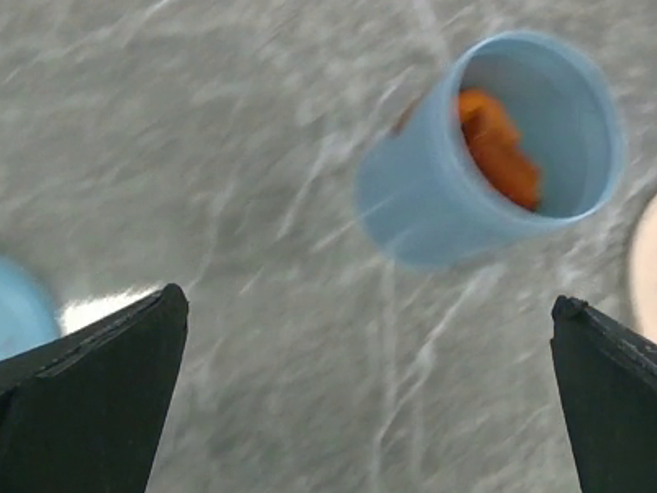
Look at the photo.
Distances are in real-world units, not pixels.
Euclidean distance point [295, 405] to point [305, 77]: 0.227 metres
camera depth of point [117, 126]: 0.421 metres
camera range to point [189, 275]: 0.416 metres
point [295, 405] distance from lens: 0.419 metres
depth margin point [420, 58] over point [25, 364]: 0.386 metres
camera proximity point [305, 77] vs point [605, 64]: point [305, 77]
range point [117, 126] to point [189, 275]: 0.106 metres
